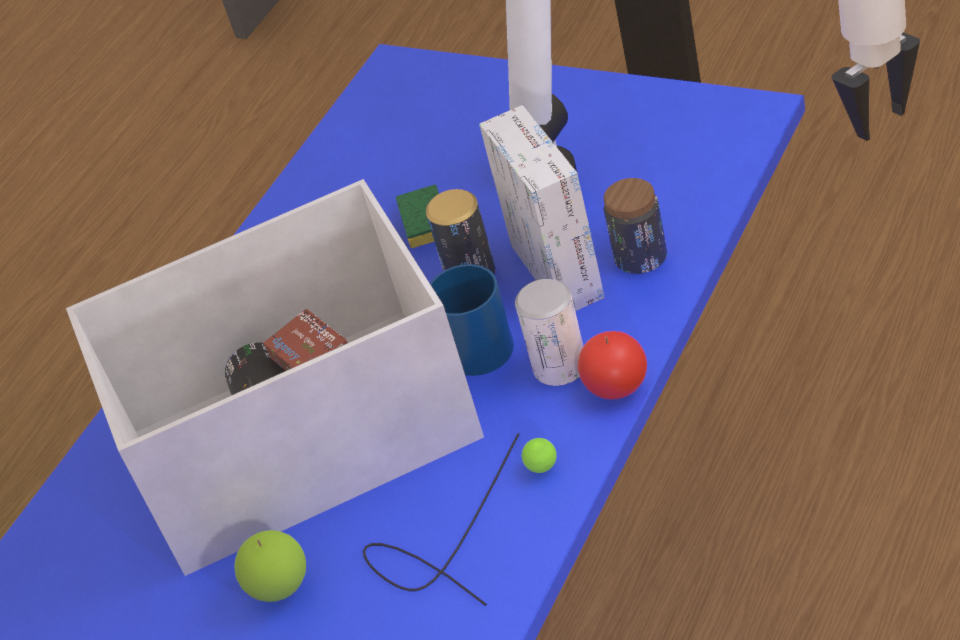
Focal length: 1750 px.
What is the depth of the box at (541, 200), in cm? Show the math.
True span ≈ 22.2 cm
Endpoints: (517, 107), (563, 282)
Span in pixels = √((563 - 517)² + (282 - 107)²) = 181 px
Depth = focal length × true span / span in pixels = 1750 × 22.2 / 181 = 214.6 cm
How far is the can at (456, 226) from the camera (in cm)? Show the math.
True span ≈ 9.4 cm
Endpoints: (447, 191), (467, 263)
Span in pixels = √((467 - 447)² + (263 - 191)²) = 75 px
Depth = focal length × true span / span in pixels = 1750 × 9.4 / 75 = 219.3 cm
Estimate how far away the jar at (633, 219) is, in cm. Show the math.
True span ≈ 12.0 cm
Endpoints: (625, 179), (644, 272)
Span in pixels = √((644 - 625)² + (272 - 179)²) = 95 px
Depth = focal length × true span / span in pixels = 1750 × 12.0 / 95 = 221.1 cm
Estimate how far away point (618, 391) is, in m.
2.023
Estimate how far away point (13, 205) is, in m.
4.136
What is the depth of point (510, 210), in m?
2.195
